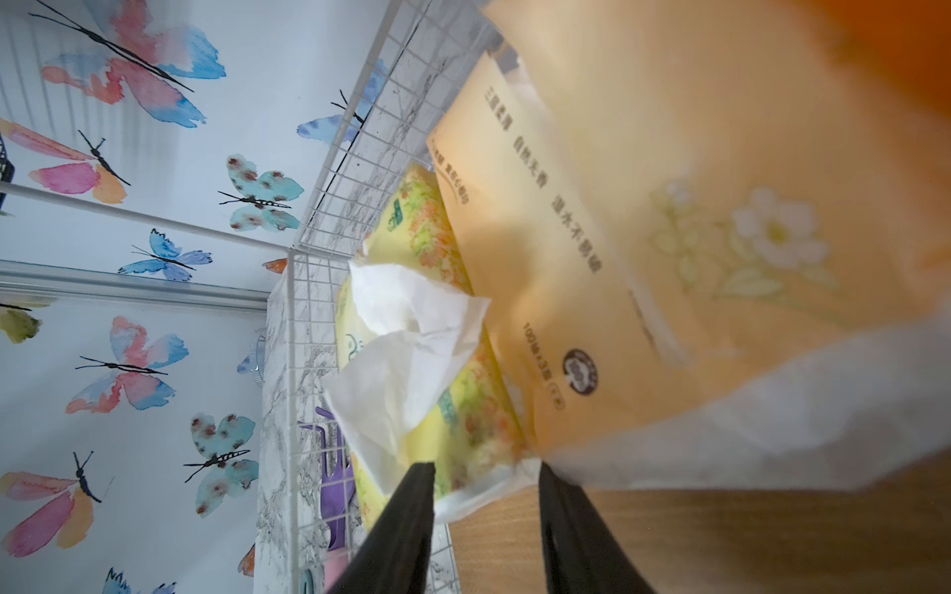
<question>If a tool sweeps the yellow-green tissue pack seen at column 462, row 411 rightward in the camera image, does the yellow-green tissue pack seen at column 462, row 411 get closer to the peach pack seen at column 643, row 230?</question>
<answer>yes</answer>
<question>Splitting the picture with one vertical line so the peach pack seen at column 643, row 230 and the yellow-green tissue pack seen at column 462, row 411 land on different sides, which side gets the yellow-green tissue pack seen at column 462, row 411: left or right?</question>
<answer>left</answer>
